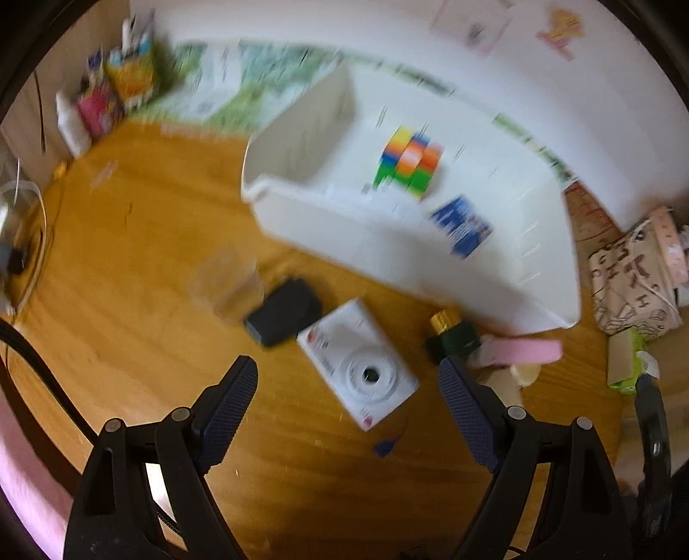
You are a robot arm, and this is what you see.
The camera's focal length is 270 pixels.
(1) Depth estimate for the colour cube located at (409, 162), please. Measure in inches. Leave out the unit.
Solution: 8.8
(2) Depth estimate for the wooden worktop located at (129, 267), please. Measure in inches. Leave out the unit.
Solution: 7.8
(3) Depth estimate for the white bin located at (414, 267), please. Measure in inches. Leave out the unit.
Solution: 7.0
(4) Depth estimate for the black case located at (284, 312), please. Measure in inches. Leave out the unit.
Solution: 7.4
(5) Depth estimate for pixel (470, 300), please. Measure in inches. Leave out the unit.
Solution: 7.5
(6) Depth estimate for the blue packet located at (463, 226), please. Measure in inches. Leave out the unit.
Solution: 9.3
